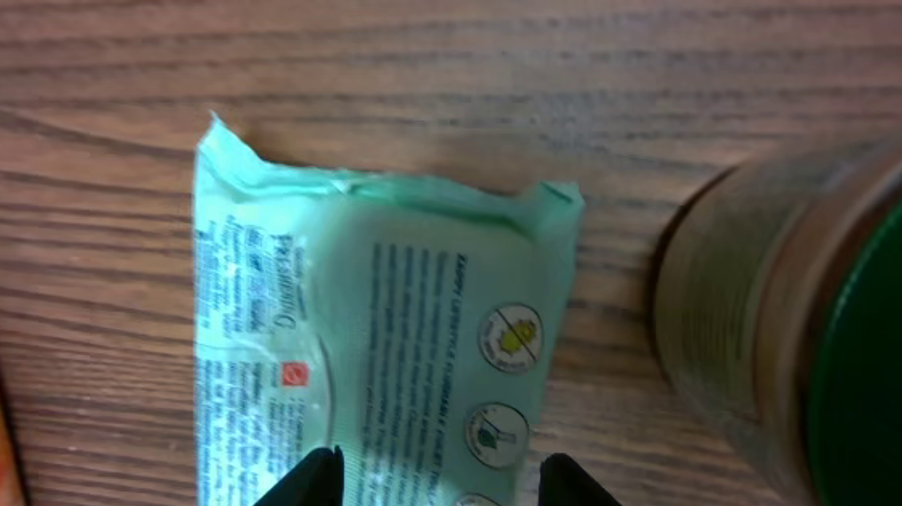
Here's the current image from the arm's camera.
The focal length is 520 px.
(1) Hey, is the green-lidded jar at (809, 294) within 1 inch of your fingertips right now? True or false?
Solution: False
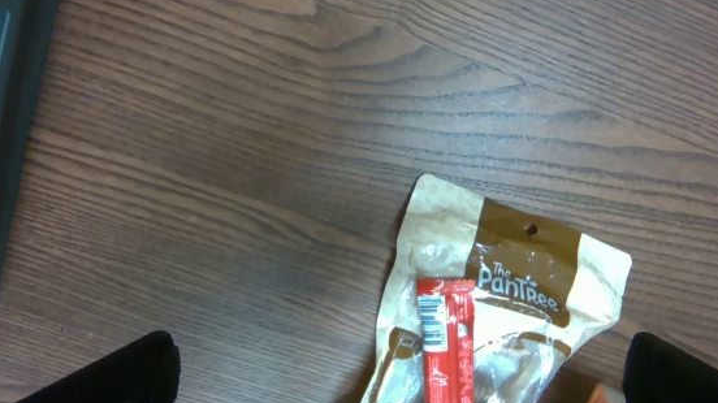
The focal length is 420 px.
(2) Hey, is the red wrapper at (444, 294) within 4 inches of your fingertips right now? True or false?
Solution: False
